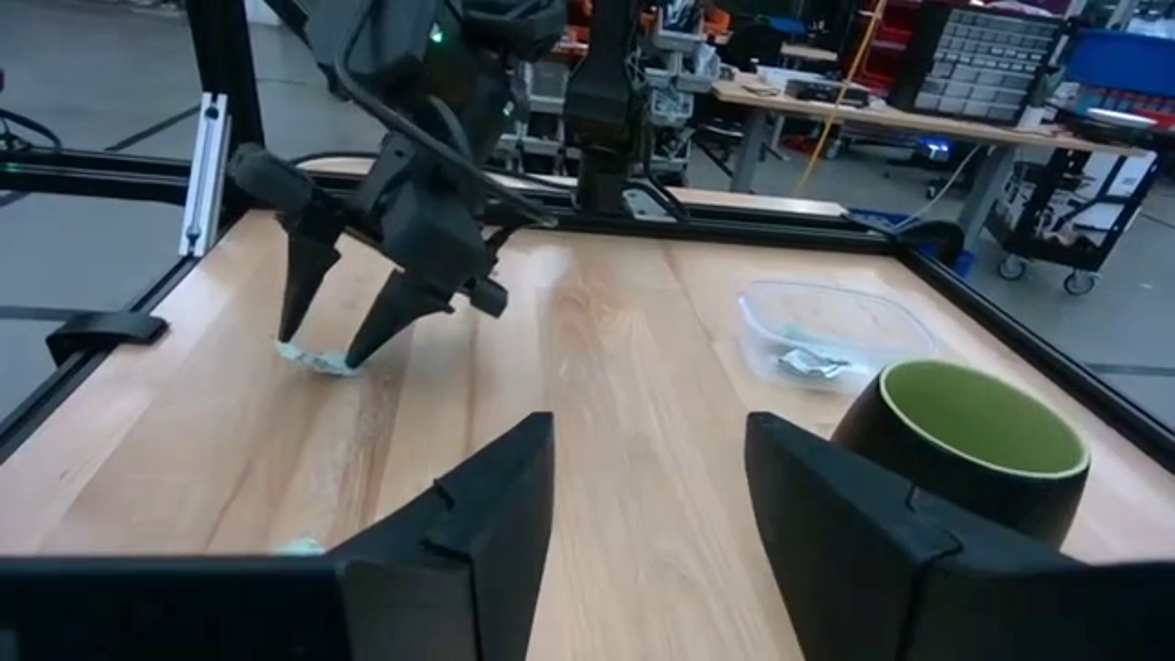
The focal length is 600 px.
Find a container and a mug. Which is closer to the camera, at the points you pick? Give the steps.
Container: at (827, 333), depth ≈ 52.8 cm
Mug: at (1001, 476), depth ≈ 22.9 cm
Comparison: 22.9 < 52.8
Closer: mug
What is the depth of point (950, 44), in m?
2.159
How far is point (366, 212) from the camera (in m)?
0.345
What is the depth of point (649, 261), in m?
0.608
